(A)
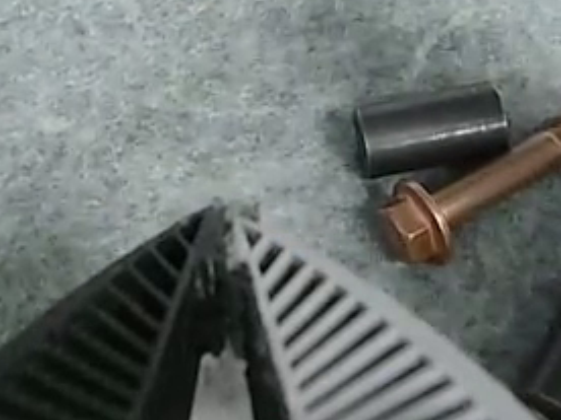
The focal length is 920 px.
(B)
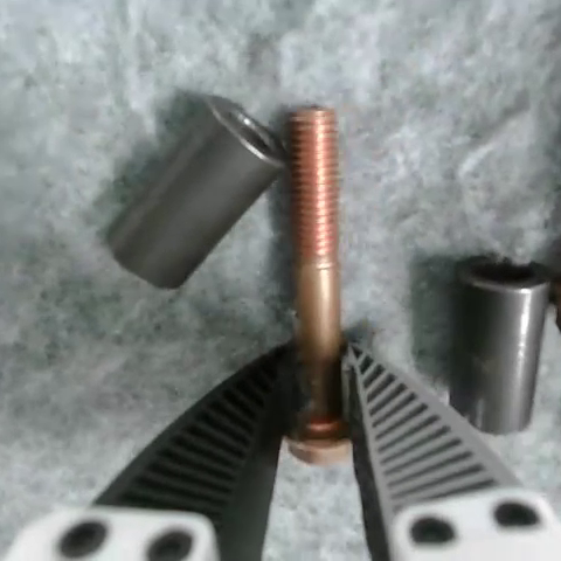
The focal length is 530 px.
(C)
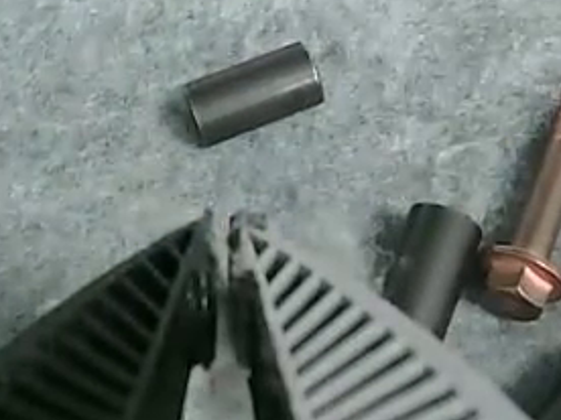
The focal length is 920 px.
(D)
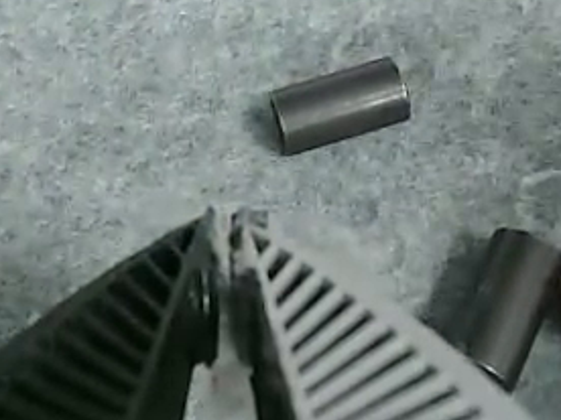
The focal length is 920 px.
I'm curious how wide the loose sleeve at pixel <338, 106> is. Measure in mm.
17 millimetres
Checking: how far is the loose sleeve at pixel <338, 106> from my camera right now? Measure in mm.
227 millimetres
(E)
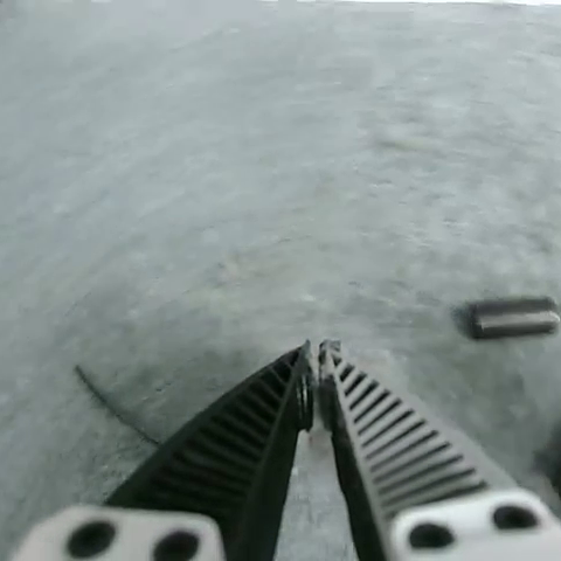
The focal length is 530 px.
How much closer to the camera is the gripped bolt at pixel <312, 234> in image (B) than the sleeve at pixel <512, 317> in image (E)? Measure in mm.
121 millimetres
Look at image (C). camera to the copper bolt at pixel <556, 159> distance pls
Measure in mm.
217 millimetres
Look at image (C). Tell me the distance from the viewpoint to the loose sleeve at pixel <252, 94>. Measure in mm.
227 millimetres
